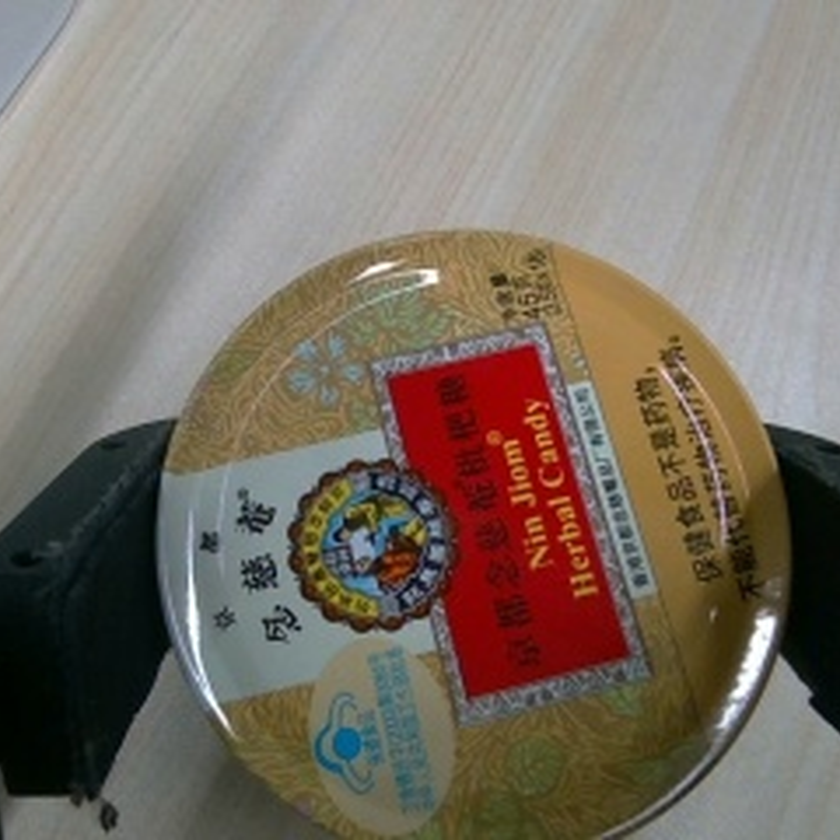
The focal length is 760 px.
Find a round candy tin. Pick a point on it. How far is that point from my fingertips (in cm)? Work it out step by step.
Where the fingertips would meet: at (457, 470), depth ≈ 11.4 cm
Round candy tin: at (477, 519), depth ≈ 8.0 cm
Ahead = object depth − fingertip depth = 8.0 − 11.4 = -3.4 cm
Right of the fingertips ≈ -0.1 cm
Down from the fingertips ≈ 0.3 cm
Distance = √(ahead² + right² + down²) = √((-3.4)² + (-0.1)² + 0.3²) = 3.4 cm
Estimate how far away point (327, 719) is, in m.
0.08
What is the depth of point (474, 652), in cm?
7.8
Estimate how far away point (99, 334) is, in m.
0.13
